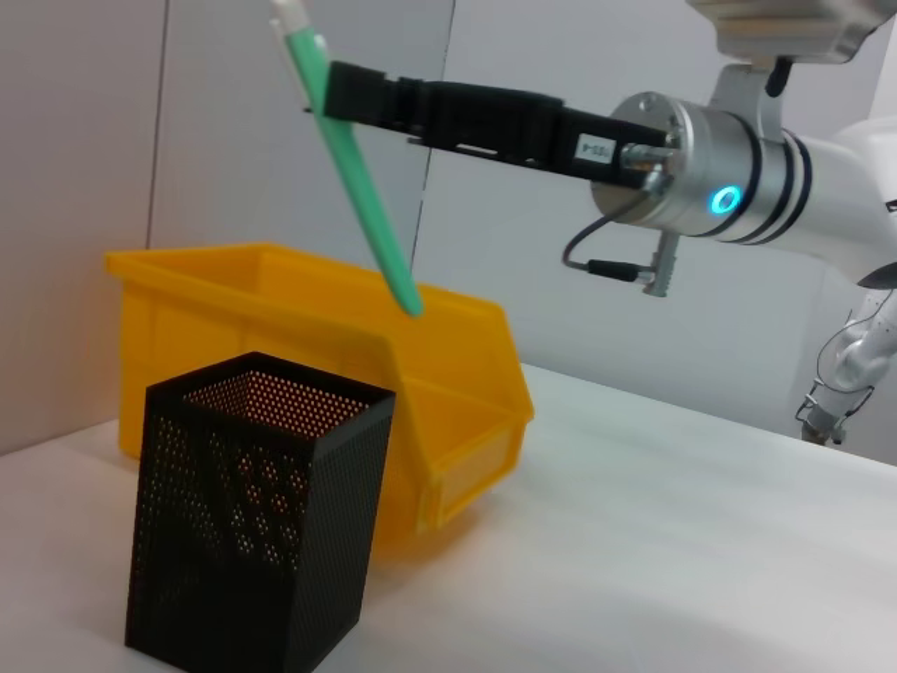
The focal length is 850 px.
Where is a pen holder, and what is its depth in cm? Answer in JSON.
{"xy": [262, 461], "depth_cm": 29.9}
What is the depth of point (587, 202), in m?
0.838
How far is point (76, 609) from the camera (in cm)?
35.9
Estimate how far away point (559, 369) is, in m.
0.876
